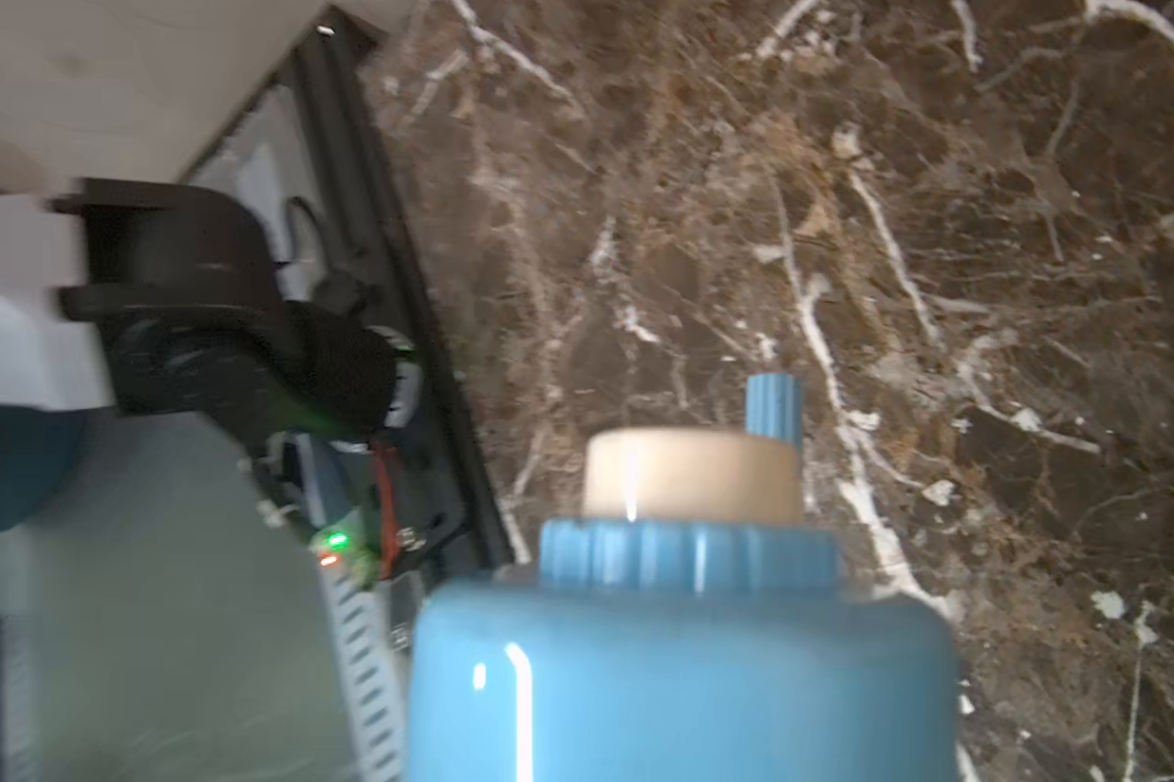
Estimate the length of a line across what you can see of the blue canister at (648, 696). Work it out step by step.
Real size ≈ 5.6 cm
Edge pixels: (412, 696), (953, 696)
Size in pixels = 953 − 412 = 541 px
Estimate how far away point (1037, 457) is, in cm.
23.2
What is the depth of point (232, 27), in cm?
47.2
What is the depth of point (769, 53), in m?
0.31
